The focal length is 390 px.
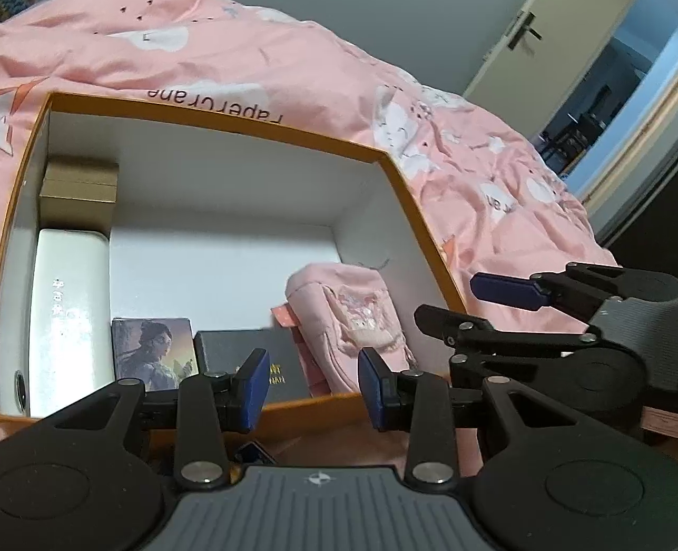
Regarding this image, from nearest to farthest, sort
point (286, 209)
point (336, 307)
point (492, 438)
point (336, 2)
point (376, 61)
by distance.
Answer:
point (492, 438) → point (336, 307) → point (286, 209) → point (376, 61) → point (336, 2)

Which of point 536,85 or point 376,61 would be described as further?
point 536,85

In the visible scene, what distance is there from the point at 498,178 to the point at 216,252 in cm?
68.1

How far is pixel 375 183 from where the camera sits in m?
0.37

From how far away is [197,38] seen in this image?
1.597 ft

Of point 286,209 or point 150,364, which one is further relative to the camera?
point 286,209

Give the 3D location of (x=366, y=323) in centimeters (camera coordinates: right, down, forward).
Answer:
(2.2, 3.8, 30.8)

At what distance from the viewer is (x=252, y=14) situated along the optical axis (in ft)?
2.58

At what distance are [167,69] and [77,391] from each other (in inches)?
16.28

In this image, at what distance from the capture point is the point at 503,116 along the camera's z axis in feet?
6.87

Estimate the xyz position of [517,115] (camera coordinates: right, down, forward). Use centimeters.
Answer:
(111.4, -97.2, 209.9)

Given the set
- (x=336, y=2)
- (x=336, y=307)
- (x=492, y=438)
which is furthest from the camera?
(x=336, y=2)

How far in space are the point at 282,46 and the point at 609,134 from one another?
11.384 ft

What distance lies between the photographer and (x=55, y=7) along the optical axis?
15.22 inches

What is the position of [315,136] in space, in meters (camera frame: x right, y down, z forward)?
(-0.019, -0.118, 0.317)

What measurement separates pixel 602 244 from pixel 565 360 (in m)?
2.27

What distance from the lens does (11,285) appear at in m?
0.15

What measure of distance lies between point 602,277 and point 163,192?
13.20 inches

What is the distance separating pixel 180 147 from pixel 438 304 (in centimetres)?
23.9

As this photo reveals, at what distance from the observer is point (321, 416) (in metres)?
0.22

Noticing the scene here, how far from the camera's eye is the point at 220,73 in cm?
44.7

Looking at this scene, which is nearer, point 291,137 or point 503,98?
point 291,137

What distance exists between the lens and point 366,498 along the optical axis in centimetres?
5.5
